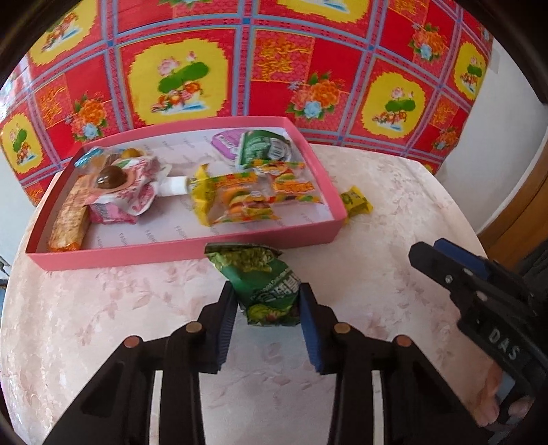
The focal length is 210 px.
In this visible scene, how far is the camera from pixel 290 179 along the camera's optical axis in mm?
175

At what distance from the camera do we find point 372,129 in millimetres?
257

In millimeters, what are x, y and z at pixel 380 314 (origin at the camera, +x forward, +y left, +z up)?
(134, -88, -61)

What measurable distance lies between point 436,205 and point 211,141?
11.84 inches

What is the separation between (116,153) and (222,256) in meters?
0.210

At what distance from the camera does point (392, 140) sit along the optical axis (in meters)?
0.275

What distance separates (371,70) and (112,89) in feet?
1.028

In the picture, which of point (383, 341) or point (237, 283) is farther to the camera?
point (237, 283)

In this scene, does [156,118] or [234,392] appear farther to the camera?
[156,118]

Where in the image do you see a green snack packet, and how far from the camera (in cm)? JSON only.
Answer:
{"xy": [264, 281], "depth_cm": 10.8}

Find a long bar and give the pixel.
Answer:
(70, 219)

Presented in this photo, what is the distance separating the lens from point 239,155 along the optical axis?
186mm

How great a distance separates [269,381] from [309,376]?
0.025 meters

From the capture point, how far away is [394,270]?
15.8cm

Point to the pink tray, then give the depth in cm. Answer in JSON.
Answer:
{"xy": [178, 252], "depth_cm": 13.1}

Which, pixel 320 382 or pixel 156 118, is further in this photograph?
pixel 156 118

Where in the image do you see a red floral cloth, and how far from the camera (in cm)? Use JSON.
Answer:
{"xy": [274, 62], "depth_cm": 17.3}

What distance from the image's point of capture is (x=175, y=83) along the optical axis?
172mm

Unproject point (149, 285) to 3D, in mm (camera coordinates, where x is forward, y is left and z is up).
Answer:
(130, 82, -37)

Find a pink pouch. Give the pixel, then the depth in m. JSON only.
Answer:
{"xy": [113, 213], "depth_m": 0.140}

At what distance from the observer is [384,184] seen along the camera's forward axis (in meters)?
0.229

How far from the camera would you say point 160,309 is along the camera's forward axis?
0.122 metres
